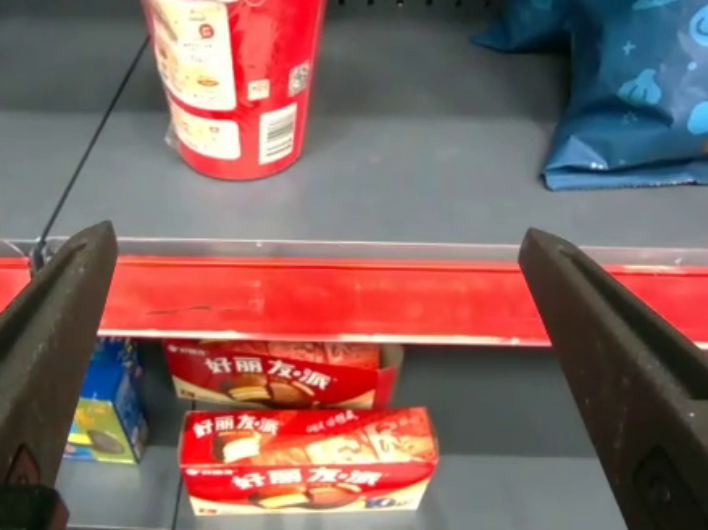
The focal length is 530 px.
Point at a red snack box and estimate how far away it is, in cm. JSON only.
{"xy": [271, 461], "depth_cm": 46.0}
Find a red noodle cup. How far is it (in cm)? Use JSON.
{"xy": [234, 16], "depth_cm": 21.2}
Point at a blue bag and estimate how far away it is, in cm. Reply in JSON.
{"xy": [683, 115], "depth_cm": 24.3}
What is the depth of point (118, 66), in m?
0.380
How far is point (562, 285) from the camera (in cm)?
10.9
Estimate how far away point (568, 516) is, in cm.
53.5
